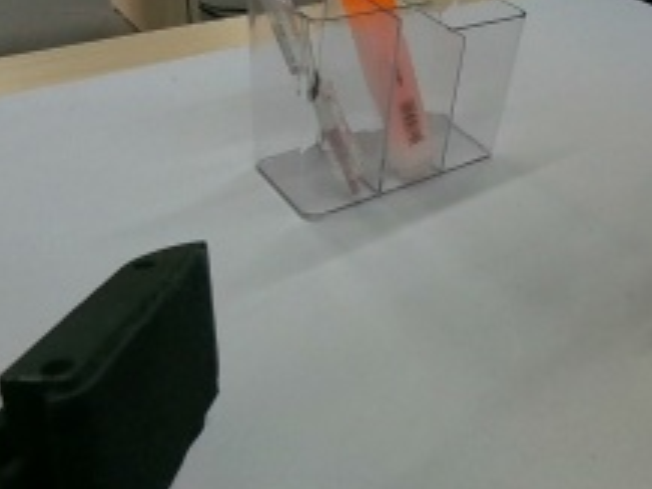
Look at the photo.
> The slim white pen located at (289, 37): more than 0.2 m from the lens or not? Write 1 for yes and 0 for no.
1
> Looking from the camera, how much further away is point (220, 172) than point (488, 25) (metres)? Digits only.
0.050
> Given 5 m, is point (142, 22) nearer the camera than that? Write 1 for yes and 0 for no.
1
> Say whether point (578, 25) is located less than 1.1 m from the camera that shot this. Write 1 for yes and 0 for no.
1
